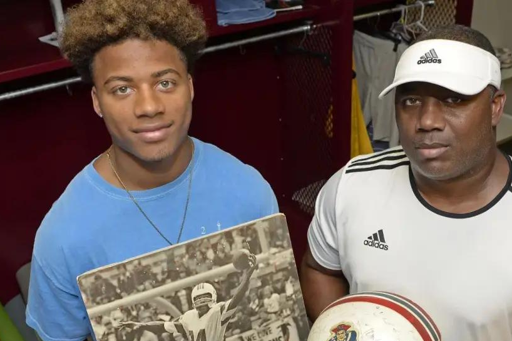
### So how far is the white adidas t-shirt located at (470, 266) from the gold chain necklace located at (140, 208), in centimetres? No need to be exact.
about 61 cm

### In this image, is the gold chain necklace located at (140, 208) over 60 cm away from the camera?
yes

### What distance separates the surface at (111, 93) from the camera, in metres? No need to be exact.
about 1.45 m

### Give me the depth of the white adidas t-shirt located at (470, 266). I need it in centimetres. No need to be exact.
about 151 cm

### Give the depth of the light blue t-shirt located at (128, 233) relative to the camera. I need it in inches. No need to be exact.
about 59 in

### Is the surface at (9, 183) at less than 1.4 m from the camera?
no

